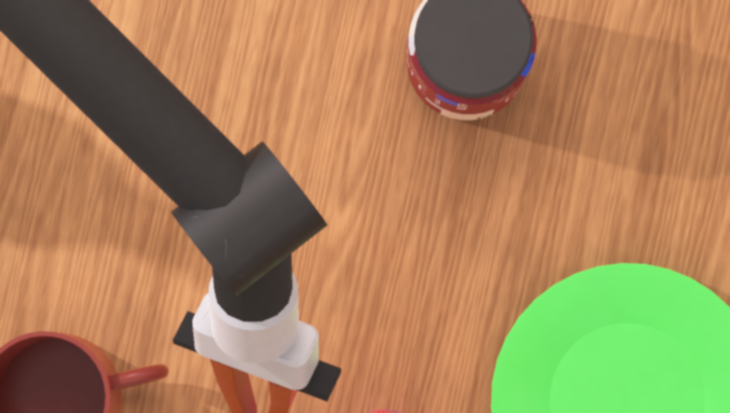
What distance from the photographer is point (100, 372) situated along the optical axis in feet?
5.896

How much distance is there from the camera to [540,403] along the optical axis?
1.792m

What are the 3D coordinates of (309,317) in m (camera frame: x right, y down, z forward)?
(-0.037, 0.075, 1.803)

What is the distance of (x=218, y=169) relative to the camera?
1.299 meters

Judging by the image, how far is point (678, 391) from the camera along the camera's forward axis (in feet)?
5.891

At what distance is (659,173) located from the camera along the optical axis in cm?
180.9

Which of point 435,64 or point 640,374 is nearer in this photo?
point 435,64

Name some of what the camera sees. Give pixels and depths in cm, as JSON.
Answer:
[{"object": "mug", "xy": [64, 376], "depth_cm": 179.7}]

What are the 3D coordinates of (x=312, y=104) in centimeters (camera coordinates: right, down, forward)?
(-3.6, -6.9, 181.2)

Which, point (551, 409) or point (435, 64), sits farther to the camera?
point (551, 409)

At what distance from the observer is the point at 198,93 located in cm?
181.3

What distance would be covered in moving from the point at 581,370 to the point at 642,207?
0.383ft

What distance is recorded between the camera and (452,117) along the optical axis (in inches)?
70.84

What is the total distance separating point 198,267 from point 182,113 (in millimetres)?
518

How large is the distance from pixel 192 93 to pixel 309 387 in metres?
0.424

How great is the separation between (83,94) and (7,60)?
1.776 feet

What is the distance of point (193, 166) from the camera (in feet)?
4.250

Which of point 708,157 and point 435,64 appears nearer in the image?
point 435,64
